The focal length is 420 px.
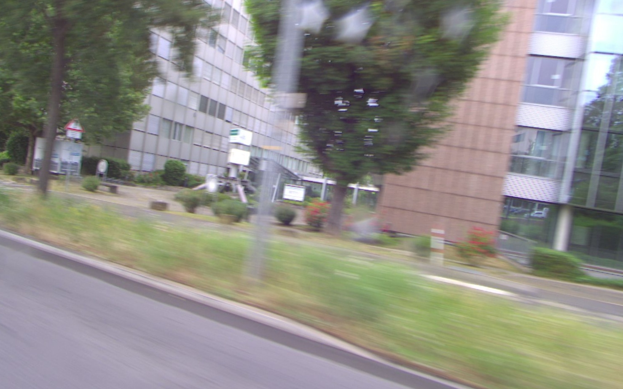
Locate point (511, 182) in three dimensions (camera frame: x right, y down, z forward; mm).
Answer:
(10473, -598, 22313)

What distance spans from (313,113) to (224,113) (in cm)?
3389

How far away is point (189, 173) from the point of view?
39.2 meters

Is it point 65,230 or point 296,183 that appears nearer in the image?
point 65,230

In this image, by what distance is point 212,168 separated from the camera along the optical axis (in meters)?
45.8

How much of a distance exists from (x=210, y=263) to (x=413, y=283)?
10.0ft

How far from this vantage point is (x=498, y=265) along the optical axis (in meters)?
17.3

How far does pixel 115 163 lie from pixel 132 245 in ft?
93.5

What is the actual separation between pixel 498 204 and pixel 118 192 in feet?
70.7

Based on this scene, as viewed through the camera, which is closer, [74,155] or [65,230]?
[65,230]

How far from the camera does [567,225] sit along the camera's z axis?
21.8 metres

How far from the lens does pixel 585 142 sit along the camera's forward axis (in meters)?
21.3

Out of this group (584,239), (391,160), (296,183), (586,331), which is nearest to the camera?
(586,331)

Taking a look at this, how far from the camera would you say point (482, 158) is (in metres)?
22.1

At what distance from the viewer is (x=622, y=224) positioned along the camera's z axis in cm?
2210

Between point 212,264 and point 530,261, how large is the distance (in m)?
15.6

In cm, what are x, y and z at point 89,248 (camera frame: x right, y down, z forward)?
(-402, 94, 733)

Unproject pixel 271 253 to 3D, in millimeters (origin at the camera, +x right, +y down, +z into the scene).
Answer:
(-647, 911, 6660)

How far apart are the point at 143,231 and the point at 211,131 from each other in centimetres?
3780

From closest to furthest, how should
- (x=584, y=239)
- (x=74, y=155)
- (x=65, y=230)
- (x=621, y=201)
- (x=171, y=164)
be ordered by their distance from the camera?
(x=65, y=230) < (x=621, y=201) < (x=584, y=239) < (x=74, y=155) < (x=171, y=164)

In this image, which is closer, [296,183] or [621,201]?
[621,201]

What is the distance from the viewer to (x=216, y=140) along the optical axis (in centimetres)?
4560

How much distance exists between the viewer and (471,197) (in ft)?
72.7
